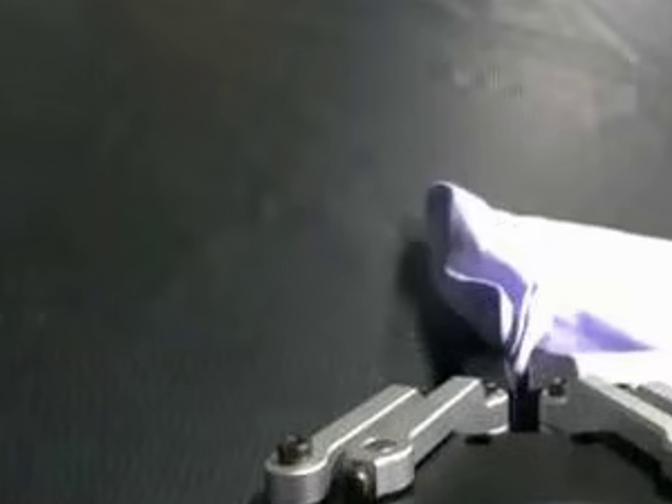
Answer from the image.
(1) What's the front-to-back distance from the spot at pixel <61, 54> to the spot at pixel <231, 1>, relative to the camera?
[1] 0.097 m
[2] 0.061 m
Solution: 2
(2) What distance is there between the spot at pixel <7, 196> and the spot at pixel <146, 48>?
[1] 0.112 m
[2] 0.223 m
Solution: 1
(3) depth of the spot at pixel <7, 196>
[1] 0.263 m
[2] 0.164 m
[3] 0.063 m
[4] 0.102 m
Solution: 1
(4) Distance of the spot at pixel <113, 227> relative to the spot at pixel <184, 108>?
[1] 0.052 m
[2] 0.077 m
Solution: 2
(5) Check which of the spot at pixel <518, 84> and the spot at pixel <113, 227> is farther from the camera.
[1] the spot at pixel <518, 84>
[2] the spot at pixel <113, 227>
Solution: 1
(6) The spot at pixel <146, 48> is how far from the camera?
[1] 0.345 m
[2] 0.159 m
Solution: 1
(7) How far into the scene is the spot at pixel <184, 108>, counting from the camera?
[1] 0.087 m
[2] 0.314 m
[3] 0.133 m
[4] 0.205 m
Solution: 2
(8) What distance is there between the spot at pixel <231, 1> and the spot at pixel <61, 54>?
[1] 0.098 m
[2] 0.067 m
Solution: 1
